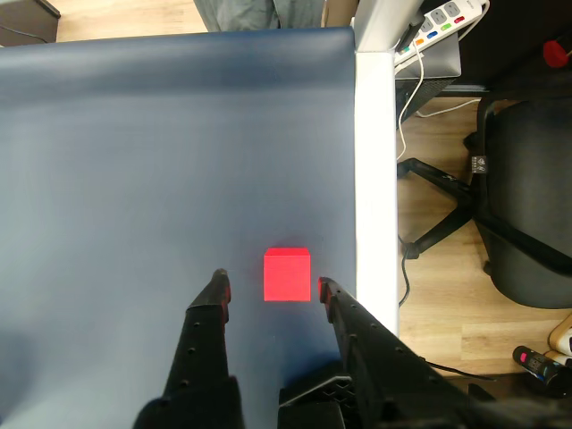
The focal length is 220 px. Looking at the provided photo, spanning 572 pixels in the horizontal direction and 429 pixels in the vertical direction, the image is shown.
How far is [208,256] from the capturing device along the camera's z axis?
9.66 inches

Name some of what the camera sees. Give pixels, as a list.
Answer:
- matte cube (286,274)

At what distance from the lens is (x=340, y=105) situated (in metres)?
0.238

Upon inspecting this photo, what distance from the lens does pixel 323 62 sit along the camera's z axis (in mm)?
235

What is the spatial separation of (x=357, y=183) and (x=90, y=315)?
0.340m

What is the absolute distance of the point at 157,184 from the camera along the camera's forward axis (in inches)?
9.67

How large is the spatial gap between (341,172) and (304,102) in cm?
8.7

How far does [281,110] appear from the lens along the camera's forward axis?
0.239 metres

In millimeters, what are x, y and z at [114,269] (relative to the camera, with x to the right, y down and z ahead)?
(-188, 63, 250)

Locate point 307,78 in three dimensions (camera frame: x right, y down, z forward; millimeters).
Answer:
(30, -147, 237)

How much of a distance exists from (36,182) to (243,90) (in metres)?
0.261

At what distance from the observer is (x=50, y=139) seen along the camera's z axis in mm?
247

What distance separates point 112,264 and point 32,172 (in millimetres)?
142

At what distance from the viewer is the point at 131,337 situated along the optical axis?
252 mm

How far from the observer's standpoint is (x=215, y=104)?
241 mm
